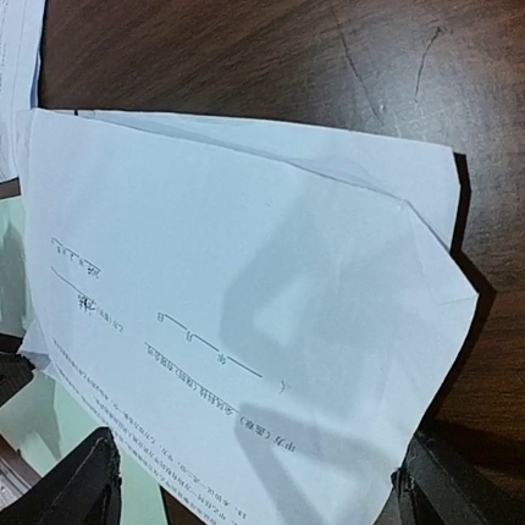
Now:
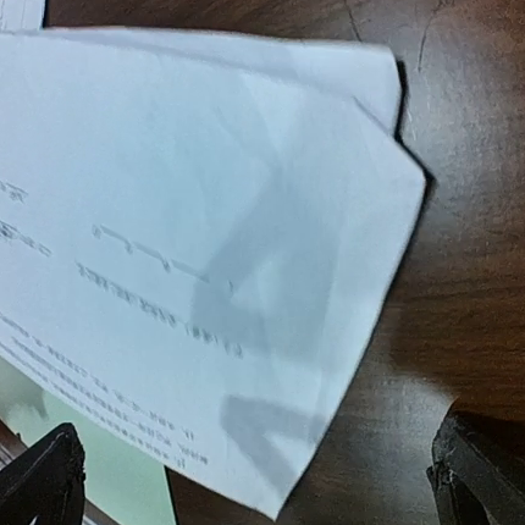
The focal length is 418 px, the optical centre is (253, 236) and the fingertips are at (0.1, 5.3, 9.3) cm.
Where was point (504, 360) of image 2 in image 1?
[498, 403]
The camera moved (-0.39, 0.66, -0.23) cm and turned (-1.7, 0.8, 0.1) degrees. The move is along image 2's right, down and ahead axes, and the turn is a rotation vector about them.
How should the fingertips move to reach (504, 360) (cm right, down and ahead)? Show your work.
Match in image 1: (498, 403)
Lens distortion: too large to triangulate
Depth ~ 8.5 cm
Right of the camera ~ 6.0 cm
Down from the camera ~ 3.0 cm
Offset = (right, down, depth) - fingertips = (6.0, 3.0, 8.5) - (0.1, 5.3, 9.3) = (5.9, -2.3, -0.8) cm
Would the fingertips close on that exact spot? no
